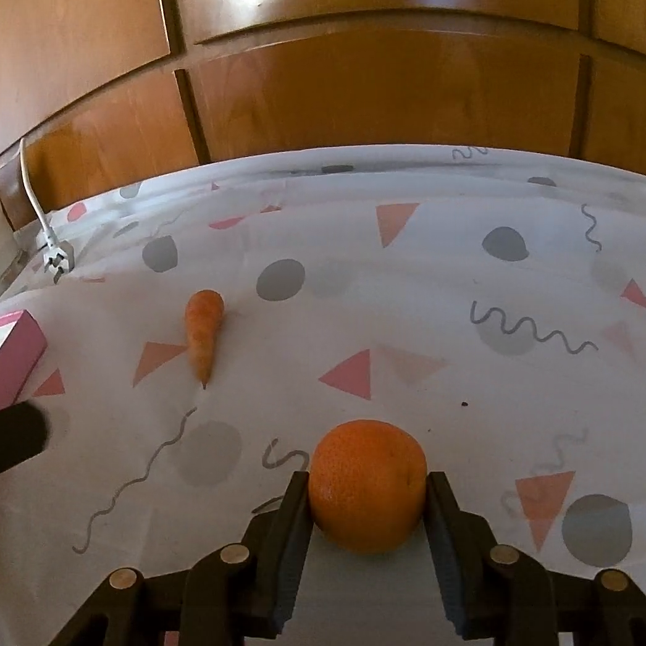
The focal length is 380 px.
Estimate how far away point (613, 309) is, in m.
0.18
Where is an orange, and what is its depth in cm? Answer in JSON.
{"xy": [367, 477], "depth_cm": 9.9}
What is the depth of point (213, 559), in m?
0.07
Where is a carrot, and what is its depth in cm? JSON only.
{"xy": [206, 307], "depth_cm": 18.5}
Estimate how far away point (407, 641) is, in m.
0.10
